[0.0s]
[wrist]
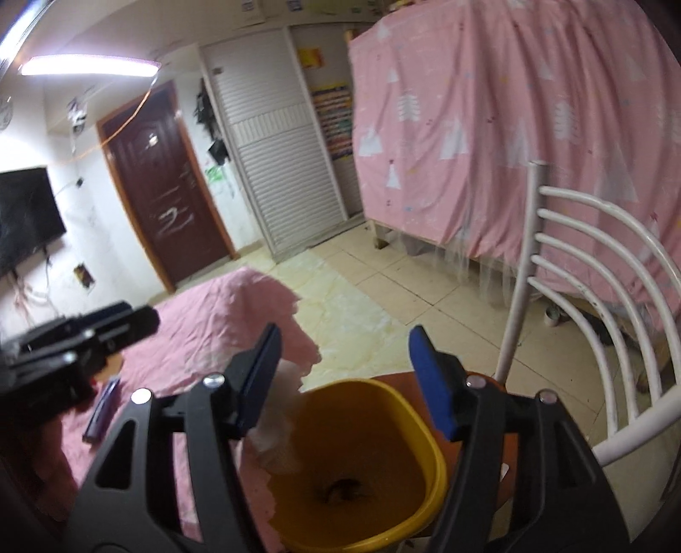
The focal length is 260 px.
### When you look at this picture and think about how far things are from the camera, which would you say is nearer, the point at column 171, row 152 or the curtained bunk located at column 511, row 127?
the curtained bunk located at column 511, row 127

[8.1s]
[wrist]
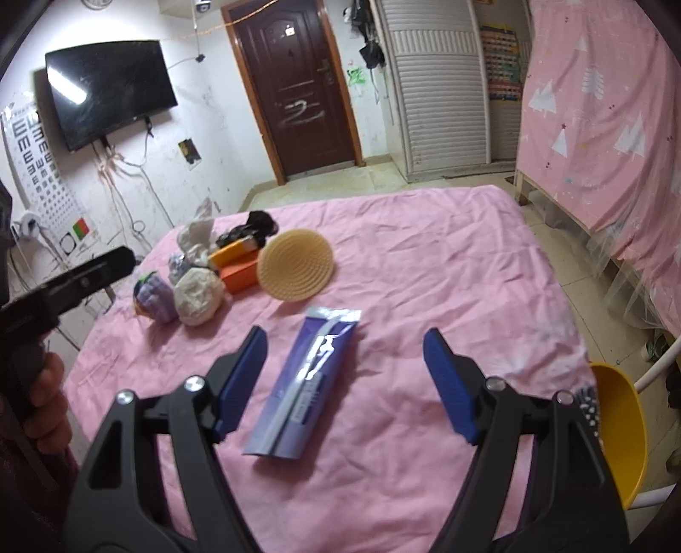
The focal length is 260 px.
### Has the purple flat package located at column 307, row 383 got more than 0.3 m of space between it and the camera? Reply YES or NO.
NO

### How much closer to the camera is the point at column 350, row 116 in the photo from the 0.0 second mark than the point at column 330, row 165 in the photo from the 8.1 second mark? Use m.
0.42 m

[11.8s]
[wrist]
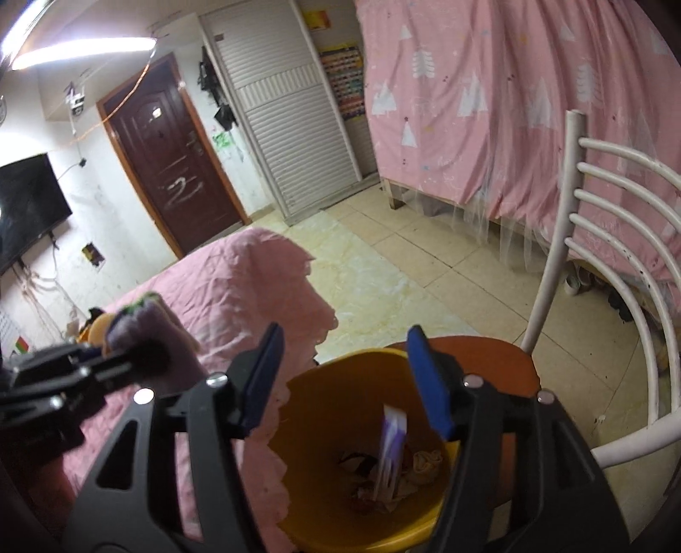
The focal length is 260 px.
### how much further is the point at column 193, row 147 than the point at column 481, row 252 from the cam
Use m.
roughly 0.78 m

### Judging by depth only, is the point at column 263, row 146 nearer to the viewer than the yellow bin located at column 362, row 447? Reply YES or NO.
NO

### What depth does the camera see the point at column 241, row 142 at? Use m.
roughly 2.12 m

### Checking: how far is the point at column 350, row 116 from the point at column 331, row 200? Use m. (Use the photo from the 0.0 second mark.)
roughly 0.81 m

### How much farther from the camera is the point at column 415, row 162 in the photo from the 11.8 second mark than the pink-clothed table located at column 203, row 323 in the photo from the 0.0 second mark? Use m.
1.02 m

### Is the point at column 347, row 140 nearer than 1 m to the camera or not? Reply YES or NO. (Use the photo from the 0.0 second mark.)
NO

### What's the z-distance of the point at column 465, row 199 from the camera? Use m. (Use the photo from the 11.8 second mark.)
roughly 1.12 m

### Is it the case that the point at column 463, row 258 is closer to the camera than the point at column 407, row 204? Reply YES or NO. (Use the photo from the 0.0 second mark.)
YES

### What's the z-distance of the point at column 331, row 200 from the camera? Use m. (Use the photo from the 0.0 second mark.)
roughly 2.24 m

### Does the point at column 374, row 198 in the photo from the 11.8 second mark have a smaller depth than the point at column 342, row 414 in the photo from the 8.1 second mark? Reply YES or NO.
NO

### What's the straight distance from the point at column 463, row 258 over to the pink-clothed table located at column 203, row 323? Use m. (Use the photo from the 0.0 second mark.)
roughly 1.16 m

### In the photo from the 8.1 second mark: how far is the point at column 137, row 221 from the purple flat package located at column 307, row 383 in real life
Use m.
roughly 1.33 m

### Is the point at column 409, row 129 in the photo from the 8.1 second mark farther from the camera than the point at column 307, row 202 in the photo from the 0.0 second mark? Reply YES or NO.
NO

